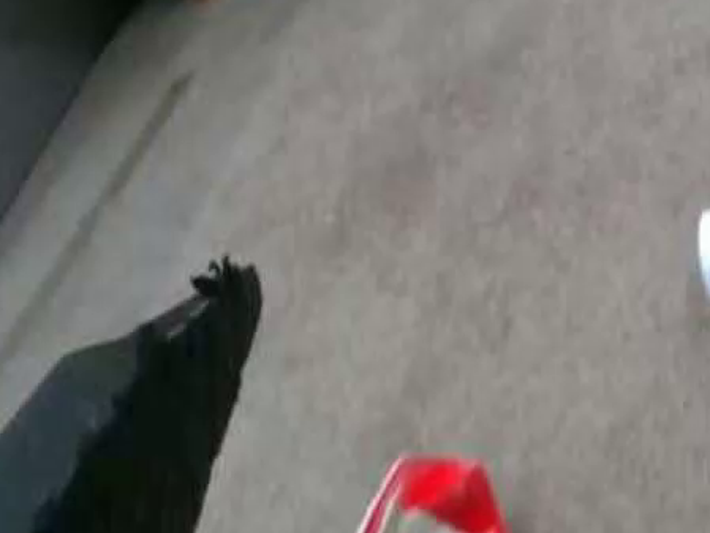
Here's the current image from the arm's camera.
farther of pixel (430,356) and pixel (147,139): Pixel (147,139).
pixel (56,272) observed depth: 803 millimeters.
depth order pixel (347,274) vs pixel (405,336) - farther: Pixel (347,274).
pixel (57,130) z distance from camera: 1111 millimeters.
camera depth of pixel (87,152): 985 millimeters.
